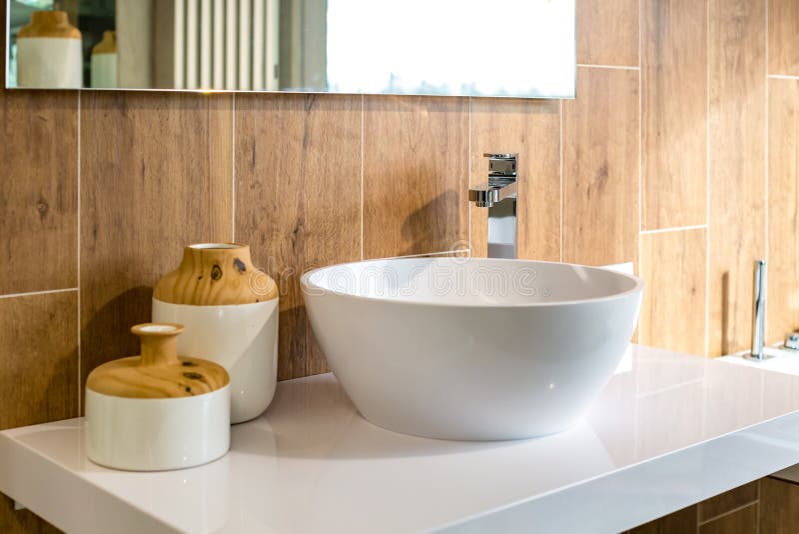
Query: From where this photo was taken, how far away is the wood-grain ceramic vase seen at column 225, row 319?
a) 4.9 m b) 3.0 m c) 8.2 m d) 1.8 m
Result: d) 1.8 m
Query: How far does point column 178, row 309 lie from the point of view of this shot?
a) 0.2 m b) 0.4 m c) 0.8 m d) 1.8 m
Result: d) 1.8 m
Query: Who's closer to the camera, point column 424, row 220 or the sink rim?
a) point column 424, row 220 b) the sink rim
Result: b) the sink rim
